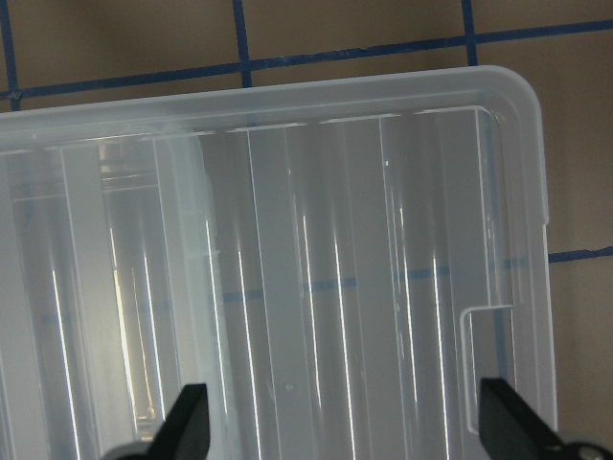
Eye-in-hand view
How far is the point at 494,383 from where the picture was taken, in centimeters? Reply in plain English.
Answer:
From the viewpoint of this photo, the point at 494,383 is 13.8 cm away.
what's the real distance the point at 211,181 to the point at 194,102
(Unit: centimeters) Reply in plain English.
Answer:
The estimated distance from the point at 194,102 to the point at 211,181 is 19.5 cm.
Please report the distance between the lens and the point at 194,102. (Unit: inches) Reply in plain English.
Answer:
The camera is separated from the point at 194,102 by 11.0 in.
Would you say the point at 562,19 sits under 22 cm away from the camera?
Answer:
no
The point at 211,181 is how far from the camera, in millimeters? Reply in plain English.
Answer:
The point at 211,181 has a depth from the camera of 469 mm.
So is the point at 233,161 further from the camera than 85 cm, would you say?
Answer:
no
